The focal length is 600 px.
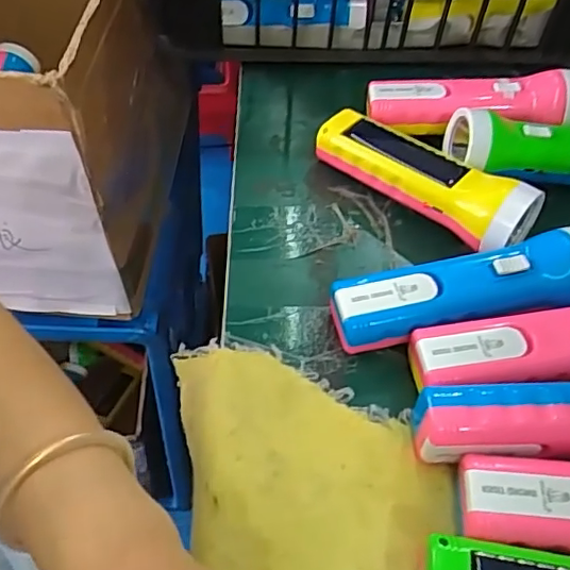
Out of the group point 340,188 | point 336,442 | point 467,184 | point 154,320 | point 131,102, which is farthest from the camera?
point 154,320

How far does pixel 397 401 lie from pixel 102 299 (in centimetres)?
31.1

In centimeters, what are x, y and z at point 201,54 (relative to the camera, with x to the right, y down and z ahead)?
(-7.4, -20.5, 53.5)

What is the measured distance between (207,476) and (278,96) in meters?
0.332

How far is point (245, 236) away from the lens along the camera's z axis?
1.366ft

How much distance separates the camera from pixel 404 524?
302 millimetres

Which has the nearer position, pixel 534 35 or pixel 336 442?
pixel 336 442

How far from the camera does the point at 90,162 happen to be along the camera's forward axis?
429 mm

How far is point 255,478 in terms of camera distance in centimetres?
31.5

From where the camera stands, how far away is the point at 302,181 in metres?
0.463

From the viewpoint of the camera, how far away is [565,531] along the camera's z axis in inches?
10.75

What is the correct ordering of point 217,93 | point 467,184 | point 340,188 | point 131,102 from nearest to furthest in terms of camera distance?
point 467,184 < point 340,188 < point 131,102 < point 217,93

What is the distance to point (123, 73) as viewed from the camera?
48.0 cm

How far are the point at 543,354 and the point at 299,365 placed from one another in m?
0.136

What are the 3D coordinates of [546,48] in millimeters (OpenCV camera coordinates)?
(232, -211, 534)

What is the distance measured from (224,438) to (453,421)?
122mm

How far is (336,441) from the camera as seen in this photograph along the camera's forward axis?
0.327 m

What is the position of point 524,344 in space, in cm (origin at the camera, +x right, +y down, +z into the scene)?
(13.1, 3.2, 32.8)

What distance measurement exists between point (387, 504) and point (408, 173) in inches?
8.42

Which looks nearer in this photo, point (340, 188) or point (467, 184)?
point (467, 184)

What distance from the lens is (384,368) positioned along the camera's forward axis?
36.0 centimetres

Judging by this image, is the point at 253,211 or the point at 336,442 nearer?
the point at 336,442

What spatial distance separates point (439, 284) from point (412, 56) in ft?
0.909
